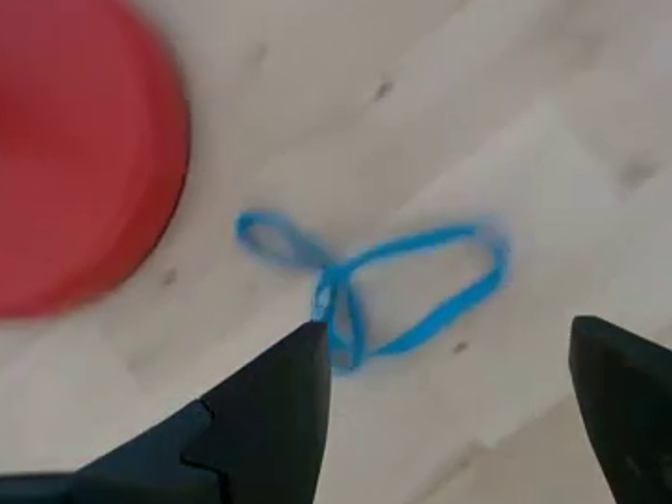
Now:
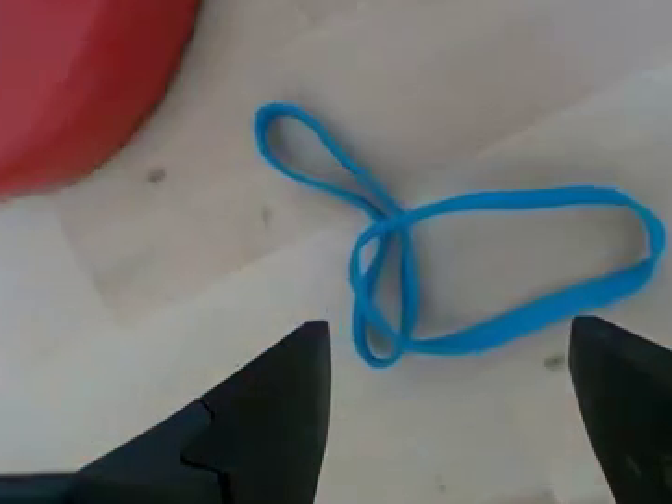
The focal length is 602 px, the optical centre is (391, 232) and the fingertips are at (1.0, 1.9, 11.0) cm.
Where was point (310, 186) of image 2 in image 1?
[277, 262]
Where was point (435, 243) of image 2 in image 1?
[367, 283]
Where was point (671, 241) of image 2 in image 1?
[509, 254]
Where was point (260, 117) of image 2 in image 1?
[238, 224]
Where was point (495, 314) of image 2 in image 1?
[416, 322]
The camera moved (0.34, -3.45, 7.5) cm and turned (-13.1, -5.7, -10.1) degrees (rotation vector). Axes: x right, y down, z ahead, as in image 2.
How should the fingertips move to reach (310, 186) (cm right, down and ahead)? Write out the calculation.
Match in image 1: (277, 262)
Lens distortion: small
Corrected for the turn = (277, 262) rotated by (13.1, 5.7, 10.1) degrees = (345, 109)
Disparity in y = 109 − 186 = -77 px
Pixels from centre = 109 − 232 = -123 px
Depth = (focal length × move down − pixels from centre × move ahead) ÷ disparity = (602 × (-3.45) − (-123) × 7.5) ÷ (-77) = (-2076.9 − (-922.5)) ÷ (-77) = -1154.4 ÷ (-77) = 15.0 cm
Right of the camera = (x − centre x) × depth ÷ focal length = (310 − 391) × 15.0 ÷ 602 = -2.0 cm
Down from the camera = (y − centre y) × depth ÷ focal length = (186 − 232) × 15.0 ÷ 602 = -1.1 cm
From the fingertips = (right, down, depth) − fingertips = (-2.0, -1.1, 15.0) − (1.0, 1.9, 11.0) = (-3.0, -3.0, 4.0) cm
Would closing now pinch that exact spot? no
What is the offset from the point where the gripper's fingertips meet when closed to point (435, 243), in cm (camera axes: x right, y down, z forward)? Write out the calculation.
Match in image 1: (367, 283)
Lens distortion: small
Corrected for the turn = (367, 283) rotated by (13.1, 5.7, 10.1) degrees = (431, 145)
Disparity in y = 145 − 243 = -98 px
Pixels from centre = 145 − 232 = -87 px
Depth = (focal length × move down − pixels from centre × move ahead) ÷ disparity = (602 × (-3.45) − (-87) × 7.5) ÷ (-98) = (-2076.9 − (-652.5)) ÷ (-98) = -1424.4 ÷ (-98) = 14.5 cm
Right of the camera = (x − centre x) × depth ÷ focal length = (435 − 391) × 14.5 ÷ 602 = 1.1 cm
Down from the camera = (y − centre y) × depth ÷ focal length = (243 − 232) × 14.5 ÷ 602 = 0.3 cm
From the fingertips = (right, down, depth) − fingertips = (1.1, 0.3, 14.5) − (1.0, 1.9, 11.0) = (0.1, -1.6, 3.5) cm
Would closing now pinch that exact spot? no
